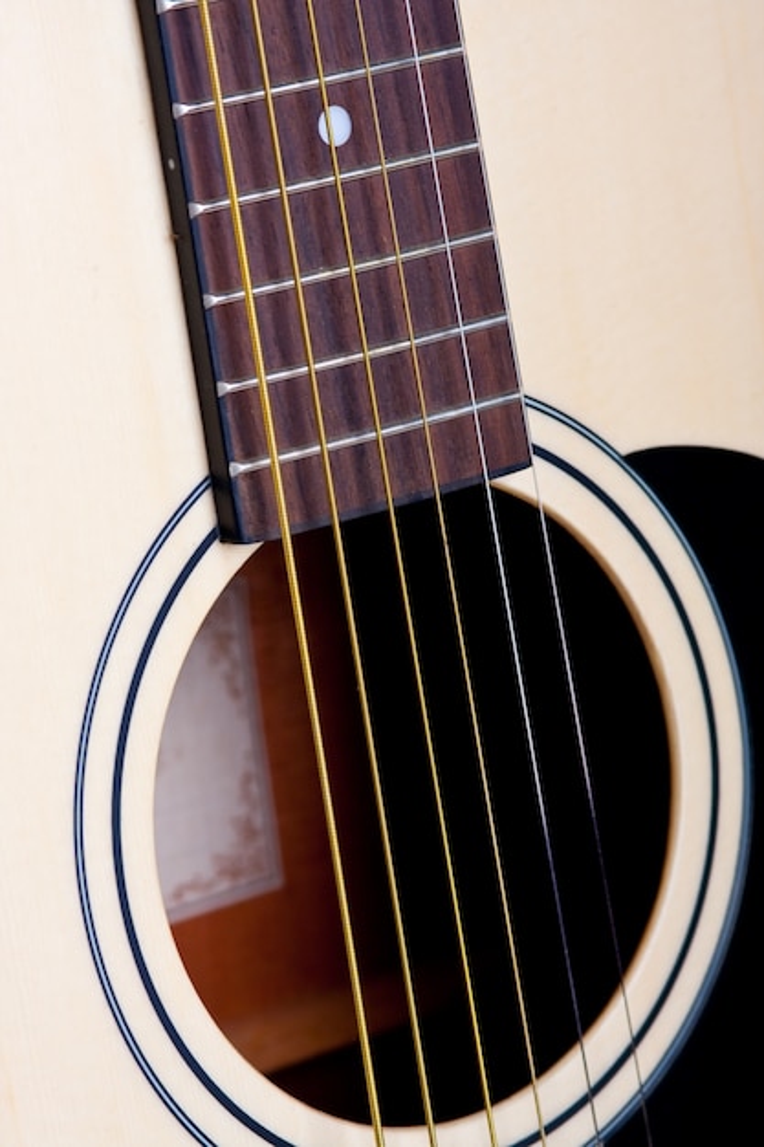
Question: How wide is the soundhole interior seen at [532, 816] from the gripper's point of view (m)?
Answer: roughly 0.088 meters

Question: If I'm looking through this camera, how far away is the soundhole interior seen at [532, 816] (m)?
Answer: roughly 0.403 meters

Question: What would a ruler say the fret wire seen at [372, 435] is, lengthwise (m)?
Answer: roughly 0.046 meters

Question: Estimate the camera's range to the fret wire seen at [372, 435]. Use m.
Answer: roughly 0.344 meters

